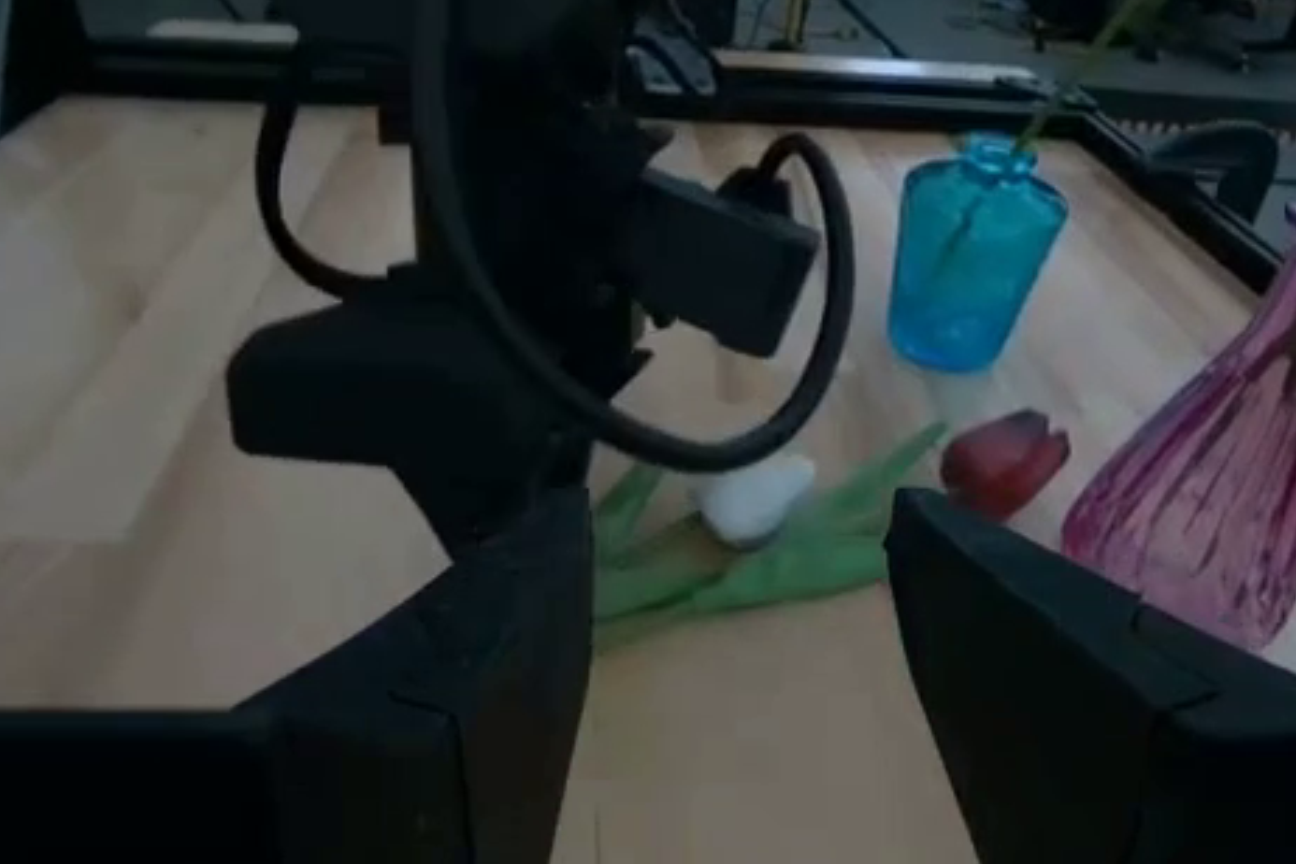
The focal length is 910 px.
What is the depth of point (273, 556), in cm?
29.2
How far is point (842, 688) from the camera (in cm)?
27.0
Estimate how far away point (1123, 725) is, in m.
0.061
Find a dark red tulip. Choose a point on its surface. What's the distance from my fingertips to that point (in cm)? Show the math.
Where the fingertips would meet: at (754, 524), depth: about 10.9 cm
Dark red tulip: at (1002, 461), depth: about 32.1 cm
Forward = object depth - fingertip depth = 32.1 - 10.9 = 21.2 cm
Right of the fingertips: about 10.8 cm
Down from the fingertips: about 1.4 cm
Distance = sqrt(forward^2 + right^2 + down^2) = sqrt(21.2^2 + 10.8^2 + 1.4^2) = 23.8 cm
